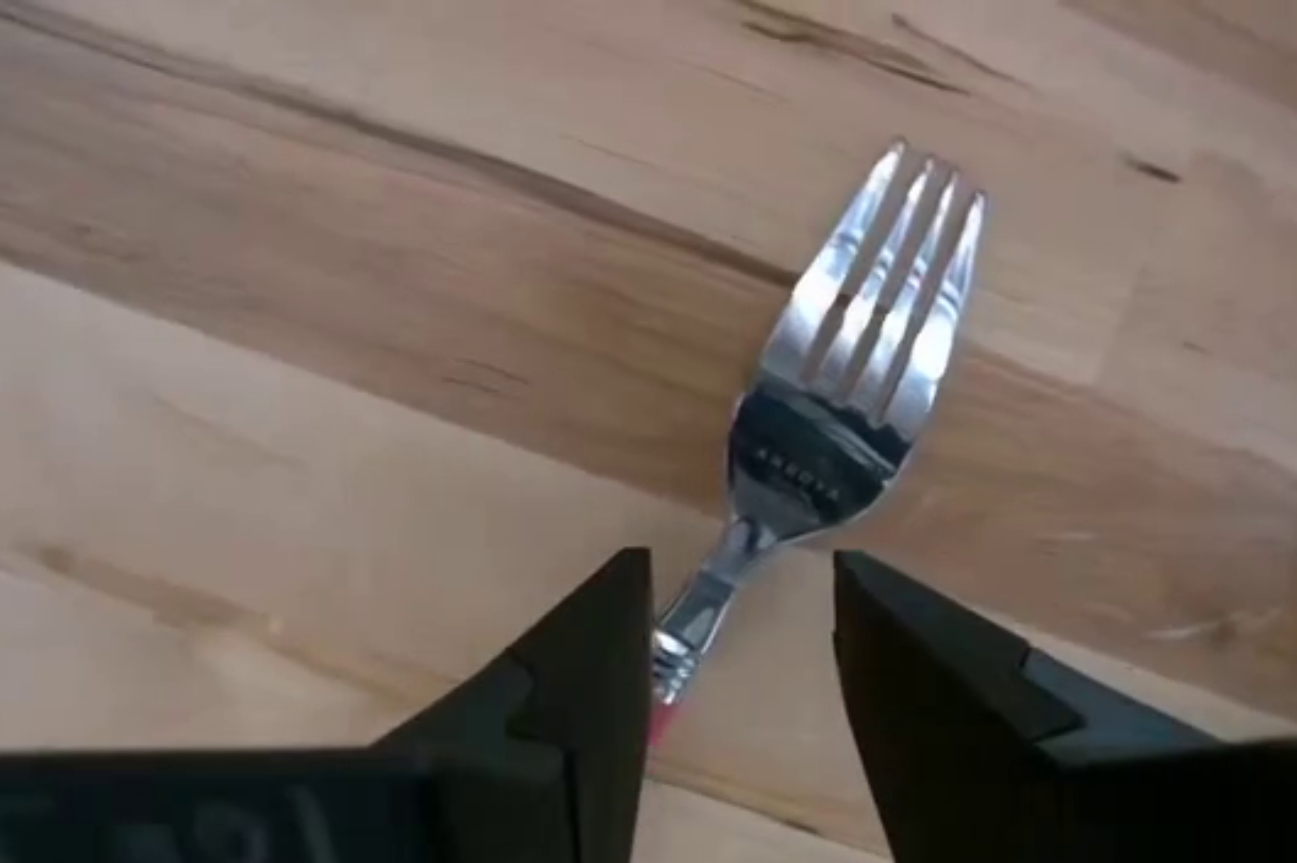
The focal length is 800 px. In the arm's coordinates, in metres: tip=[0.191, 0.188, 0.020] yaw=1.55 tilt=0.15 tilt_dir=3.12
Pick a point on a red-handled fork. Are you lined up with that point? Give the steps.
Red-handled fork: pixel (822, 467)
Spot straight below the gripper: (737, 517)
Gap right in the image ≈ 0.014 m
Gap up in the image ≈ 0.009 m
Image right, in the arm's axes = (cos(yaw), sin(yaw)) = (cos(1.55), sin(1.55)) = (0.021, 1.000)
Image up, in the arm's axes = (-sin(yaw), cos(yaw)) = (-1.000, 0.021)
Move = gap right · image right + gap up · image up = 0.014 · (0.021, 1.000) + 0.009 · (-1.000, 0.021) = (-0.009, 0.014) m
Target = tip + move = (0.191, 0.188) + (-0.009, 0.014) = (0.182, 0.202) m
Length of the move = √((-0.009)² + 0.014²) = 0.017 m
Lined up (within 0.02 m)? 0.017 < 0.02, so yes
